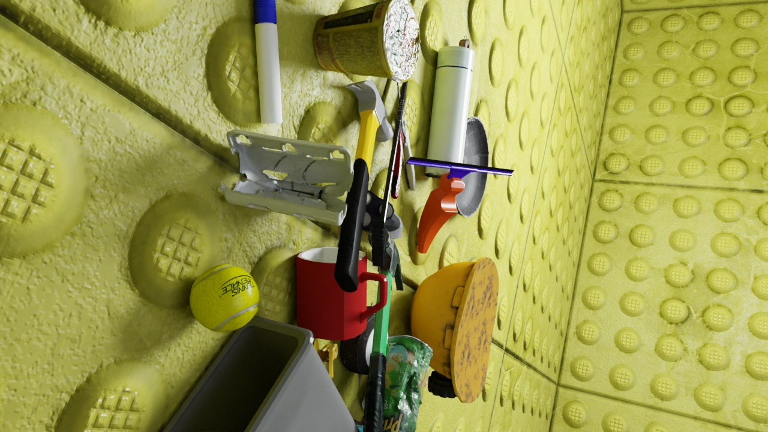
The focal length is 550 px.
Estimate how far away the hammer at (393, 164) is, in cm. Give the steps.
Edges: (404, 81), (376, 266)
Actual span across the view ≈ 25.6 cm
Apparent span = √((404 - 376)² + (266 - 81)²) = 187 px
Distance from the camera = focal length × actual span / apparent span = 550 × 25.6 / 187 = 75.3 cm
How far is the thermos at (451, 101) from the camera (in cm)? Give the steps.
Edges: (464, 39), (450, 162)
Actual span across the view ≈ 22.0 cm
Apparent span = √((464 - 450)² + (162 - 39)²) = 124 px
Distance from the camera = focal length × actual span / apparent span = 550 × 22.0 / 124 = 97.6 cm
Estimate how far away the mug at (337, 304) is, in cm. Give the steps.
Edges: (335, 247), (335, 341)
Actual span across the view ≈ 11.7 cm
Apparent span = 341 - 247 = 94 px
Distance from the camera = focal length × actual span / apparent span = 550 × 11.7 / 94 = 68.5 cm
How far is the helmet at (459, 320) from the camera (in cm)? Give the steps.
Edges: (484, 256), (461, 402)
Actual span across the view ≈ 26.4 cm
Apparent span = √((484 - 461)² + (402 - 256)²) = 148 px
Distance from the camera = focal length × actual span / apparent span = 550 × 26.4 / 148 = 98.1 cm
